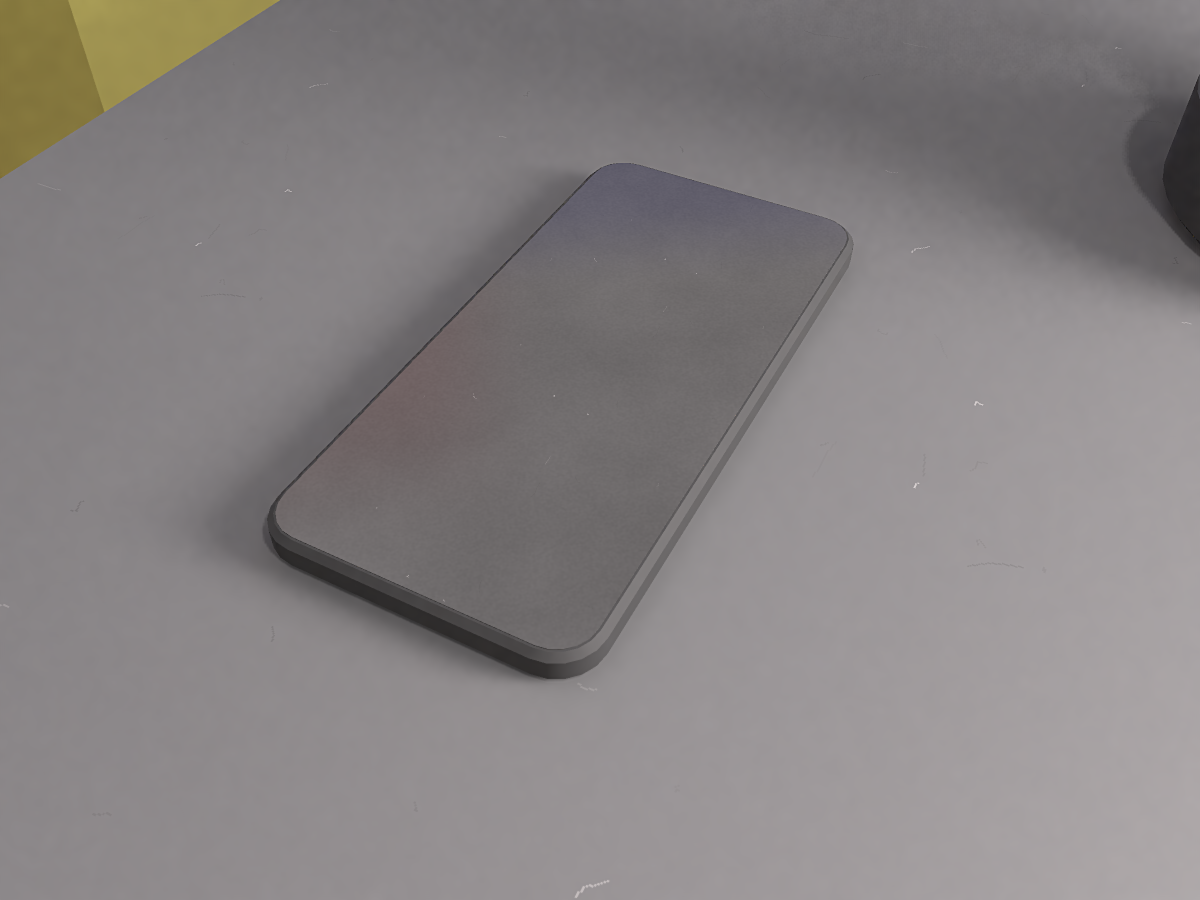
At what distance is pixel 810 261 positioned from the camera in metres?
0.30

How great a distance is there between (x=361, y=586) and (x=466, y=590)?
0.02m

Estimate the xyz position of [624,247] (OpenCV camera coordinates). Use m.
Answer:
(0.006, -0.052, 0.301)

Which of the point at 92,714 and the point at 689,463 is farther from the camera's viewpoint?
the point at 689,463

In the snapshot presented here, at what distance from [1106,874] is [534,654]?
10.3cm

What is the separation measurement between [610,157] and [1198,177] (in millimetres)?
160

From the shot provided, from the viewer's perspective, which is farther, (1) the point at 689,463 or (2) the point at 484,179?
(2) the point at 484,179

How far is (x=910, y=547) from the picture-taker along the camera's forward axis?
0.24 m

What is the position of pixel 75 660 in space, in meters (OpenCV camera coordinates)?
(-0.099, 0.040, 0.221)

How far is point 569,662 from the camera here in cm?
21.4

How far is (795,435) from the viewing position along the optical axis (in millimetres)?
265

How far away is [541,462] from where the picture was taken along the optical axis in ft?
0.81

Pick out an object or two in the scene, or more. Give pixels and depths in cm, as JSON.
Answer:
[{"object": "phone", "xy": [567, 419], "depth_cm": 25.6}]

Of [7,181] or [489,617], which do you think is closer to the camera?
[489,617]

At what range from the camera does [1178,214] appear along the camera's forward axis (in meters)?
0.32

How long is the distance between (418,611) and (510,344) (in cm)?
7.7

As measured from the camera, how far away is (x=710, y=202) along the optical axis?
316 millimetres

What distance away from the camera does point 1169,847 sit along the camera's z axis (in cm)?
19.6
